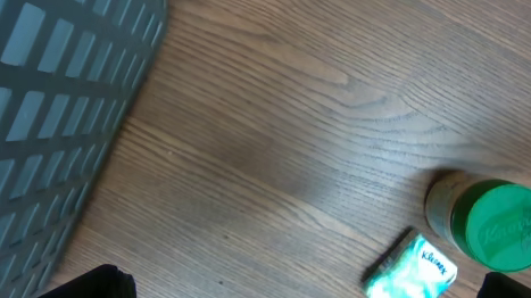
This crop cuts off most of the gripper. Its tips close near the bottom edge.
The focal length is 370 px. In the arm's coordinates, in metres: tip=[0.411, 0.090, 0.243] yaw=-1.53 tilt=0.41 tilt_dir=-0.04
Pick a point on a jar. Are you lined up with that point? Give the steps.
Jar: pixel (488, 214)
Where the gripper would land: (289, 181)
Offset right in the image ≈ 0.142 m
Offset up in the image ≈ -0.013 m
Image right, in the arm's axes = (cos(yaw), sin(yaw)) = (cos(-1.53), sin(-1.53)) = (0.041, -0.999)
Image up, in the arm's axes = (-sin(yaw), cos(yaw)) = (0.999, 0.041)
Move = offset right × image right + offset up × image up = 0.142 × (0.041, -0.999) + (-0.013) × (0.999, 0.041) = (-0.007, -0.142) m
New position = tip + move = (0.411, 0.090) + (-0.007, -0.142) = (0.404, -0.052) m
Length of the move = √((-0.007)² + (-0.142)²) = 0.142 m
Lined up (within 0.02 m)? 0.142 ≥ 0.02, so no
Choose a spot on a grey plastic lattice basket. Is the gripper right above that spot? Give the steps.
Grey plastic lattice basket: pixel (51, 16)
Where the gripper would land: (289, 181)
Offset right in the image ≈ -0.107 m
Offset up in the image ≈ 0.091 m
Image right, in the arm's axes = (cos(yaw), sin(yaw)) = (cos(-1.53), sin(-1.53)) = (0.041, -0.999)
Image up, in the arm's axes = (-sin(yaw), cos(yaw)) = (0.999, 0.041)
Move = offset right × image right + offset up × image up = -0.107 × (0.041, -0.999) + 0.091 × (0.999, 0.041) = (0.087, 0.111) m
New position = tip + move = (0.411, 0.090) + (0.087, 0.111) = (0.498, 0.201) m
Length of the move = √(0.087² + 0.111²) = 0.141 m
Lined up (within 0.02 m)? 0.141 ≥ 0.02, so no
